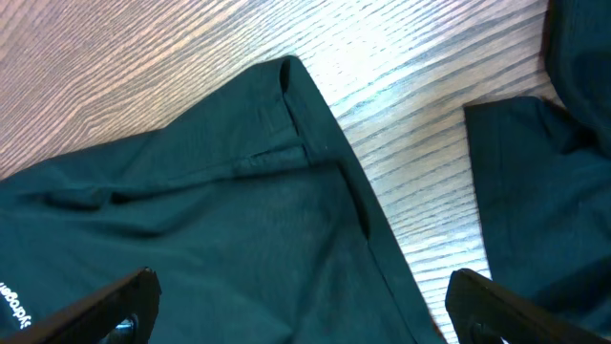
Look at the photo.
Q1. Left or right of the claw is the dark cloth near (539, 143)?
A1. Right, no doubt.

Q2. What's the remaining forward stroke to the dark cloth near (539, 143), in centimeters?
A2. Approximately 10.6 centimeters.

